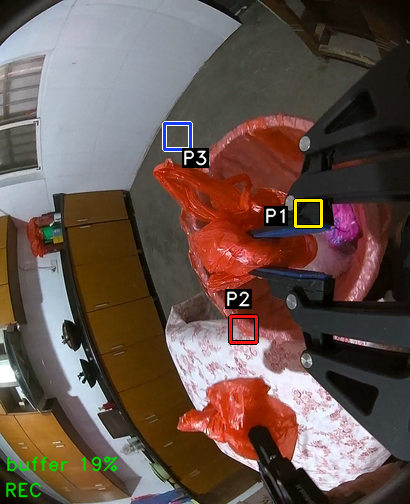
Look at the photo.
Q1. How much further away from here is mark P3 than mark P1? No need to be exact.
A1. roughly 1095 millimeters

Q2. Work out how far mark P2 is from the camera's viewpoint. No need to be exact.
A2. roughly 267 millimeters

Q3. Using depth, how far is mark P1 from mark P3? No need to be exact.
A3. roughly 1368 millimeters

